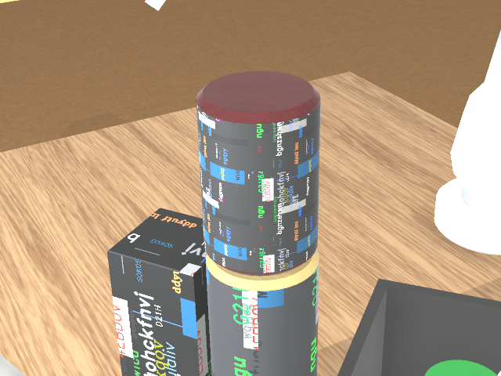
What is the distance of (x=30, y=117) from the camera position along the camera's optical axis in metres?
3.346

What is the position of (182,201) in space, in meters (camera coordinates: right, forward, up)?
(-0.085, 1.065, -0.017)

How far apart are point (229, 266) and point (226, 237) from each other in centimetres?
2.1

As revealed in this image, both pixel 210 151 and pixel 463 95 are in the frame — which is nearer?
pixel 210 151

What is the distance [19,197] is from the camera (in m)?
1.083

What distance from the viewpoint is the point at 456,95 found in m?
3.442

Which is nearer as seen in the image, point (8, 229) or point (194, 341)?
point (194, 341)

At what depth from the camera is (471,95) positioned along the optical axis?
3.234ft

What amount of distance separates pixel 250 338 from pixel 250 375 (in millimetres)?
31

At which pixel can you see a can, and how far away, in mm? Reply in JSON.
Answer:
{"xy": [264, 321], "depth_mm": 536}

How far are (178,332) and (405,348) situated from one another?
0.705 ft

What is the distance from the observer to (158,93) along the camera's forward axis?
353.2 centimetres

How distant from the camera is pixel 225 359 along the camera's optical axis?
1.848 ft

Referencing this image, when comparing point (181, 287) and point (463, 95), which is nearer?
point (181, 287)

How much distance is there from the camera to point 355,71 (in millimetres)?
3705

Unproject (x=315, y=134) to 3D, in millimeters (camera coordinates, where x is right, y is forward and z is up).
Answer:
(38, 502, 32)

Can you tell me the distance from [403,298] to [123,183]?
52.0cm

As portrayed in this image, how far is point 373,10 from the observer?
448.2cm
